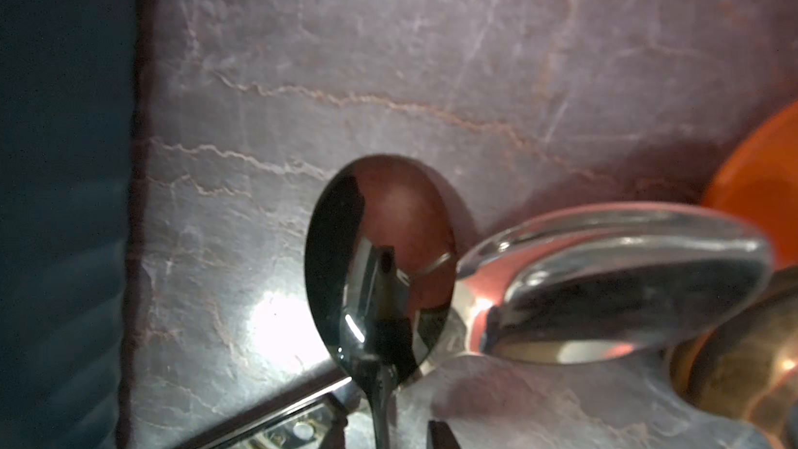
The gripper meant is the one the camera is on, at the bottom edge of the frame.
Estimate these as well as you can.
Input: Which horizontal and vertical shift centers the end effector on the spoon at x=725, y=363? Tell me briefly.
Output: Approximately 83 millimeters right and 30 millimeters up.
